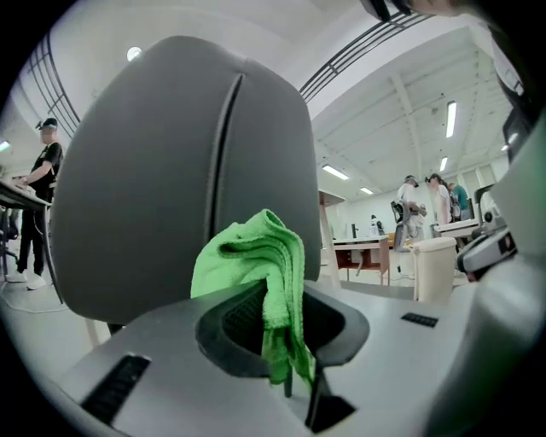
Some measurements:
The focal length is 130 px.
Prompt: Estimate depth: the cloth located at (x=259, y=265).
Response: approximately 9.3 cm

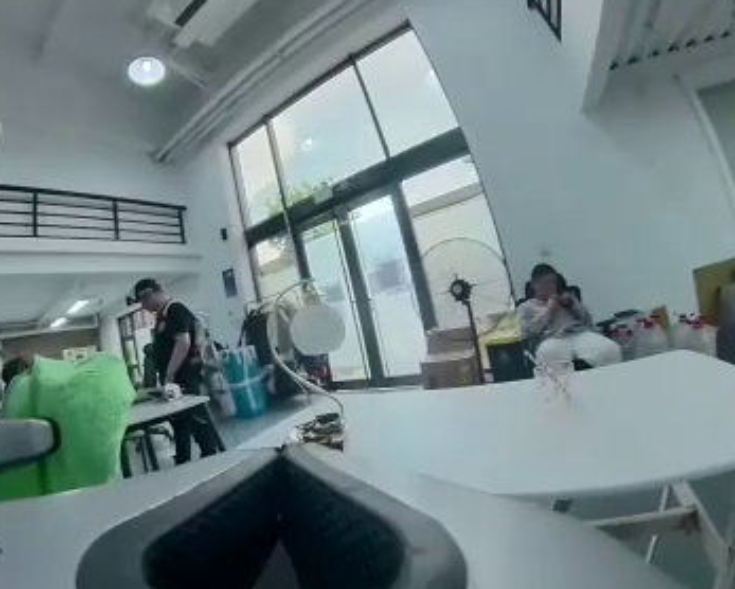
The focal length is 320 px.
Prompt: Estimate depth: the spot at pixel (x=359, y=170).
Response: approximately 415.1 cm

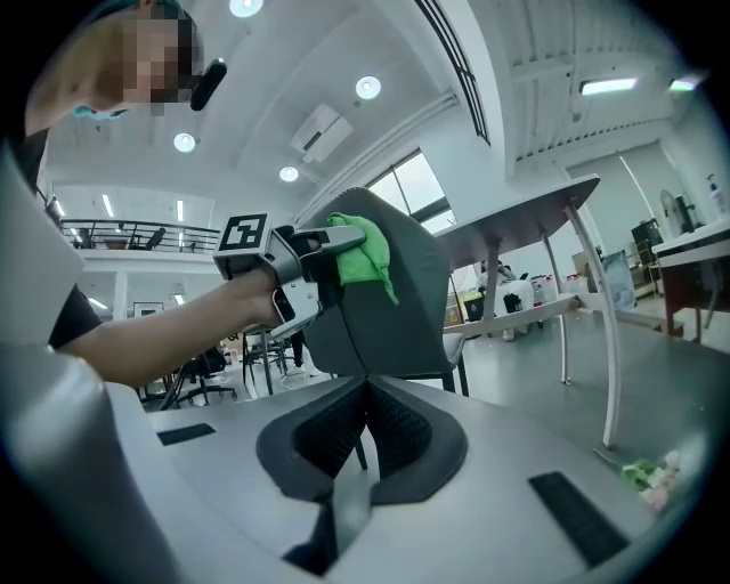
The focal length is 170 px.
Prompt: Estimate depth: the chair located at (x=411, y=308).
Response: approximately 30.4 cm

